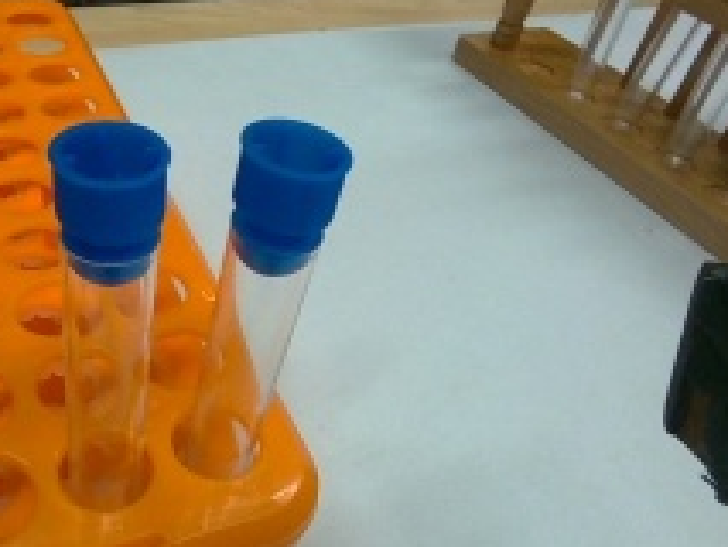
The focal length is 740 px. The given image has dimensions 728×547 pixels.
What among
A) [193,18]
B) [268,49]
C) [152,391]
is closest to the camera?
[152,391]

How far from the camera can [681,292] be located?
0.310 metres

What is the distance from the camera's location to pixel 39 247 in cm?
17.8

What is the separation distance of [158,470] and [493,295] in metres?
0.168

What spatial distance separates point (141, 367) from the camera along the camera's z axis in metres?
0.117

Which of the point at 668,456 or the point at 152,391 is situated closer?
the point at 152,391

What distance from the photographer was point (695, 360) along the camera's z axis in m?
0.089

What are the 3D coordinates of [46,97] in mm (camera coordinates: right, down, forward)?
(-103, -57, 227)

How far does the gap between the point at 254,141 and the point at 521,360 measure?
6.84 inches

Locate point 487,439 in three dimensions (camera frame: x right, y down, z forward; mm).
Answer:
(35, 49, 229)

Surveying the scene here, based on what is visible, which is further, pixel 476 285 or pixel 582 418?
pixel 476 285

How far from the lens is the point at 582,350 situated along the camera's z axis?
0.883ft

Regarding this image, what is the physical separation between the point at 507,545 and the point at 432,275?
0.106 metres

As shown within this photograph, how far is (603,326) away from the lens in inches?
11.12

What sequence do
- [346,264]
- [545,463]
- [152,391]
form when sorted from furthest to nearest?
[346,264] → [545,463] → [152,391]

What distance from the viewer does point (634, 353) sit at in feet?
0.900

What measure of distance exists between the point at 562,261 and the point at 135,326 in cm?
22.6

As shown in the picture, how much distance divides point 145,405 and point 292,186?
50 millimetres

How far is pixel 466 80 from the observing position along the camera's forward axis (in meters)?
0.416

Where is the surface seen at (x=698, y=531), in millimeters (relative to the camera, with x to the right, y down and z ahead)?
(91, 71, 223)

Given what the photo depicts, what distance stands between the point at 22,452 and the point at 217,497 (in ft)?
0.124

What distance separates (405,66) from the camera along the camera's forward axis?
416 millimetres

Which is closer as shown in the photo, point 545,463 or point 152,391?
point 152,391
